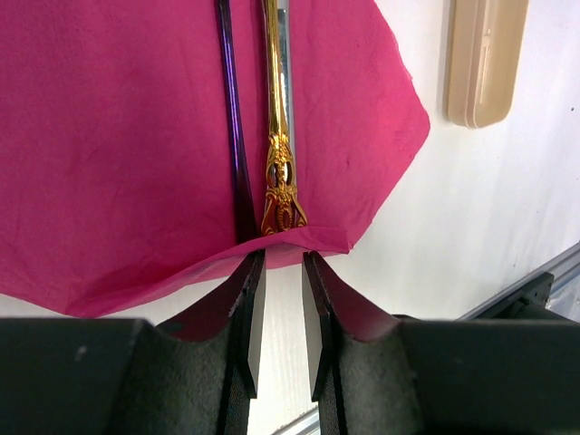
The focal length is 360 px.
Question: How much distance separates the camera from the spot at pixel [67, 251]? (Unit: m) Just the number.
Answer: 0.134

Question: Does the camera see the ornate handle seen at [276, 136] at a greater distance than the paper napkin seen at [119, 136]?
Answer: yes

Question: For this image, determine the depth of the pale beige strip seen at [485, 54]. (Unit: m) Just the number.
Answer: 0.224

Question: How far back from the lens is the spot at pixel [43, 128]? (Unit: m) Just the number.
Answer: 0.118

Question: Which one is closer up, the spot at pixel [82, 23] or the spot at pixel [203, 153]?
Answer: spot at pixel [82, 23]

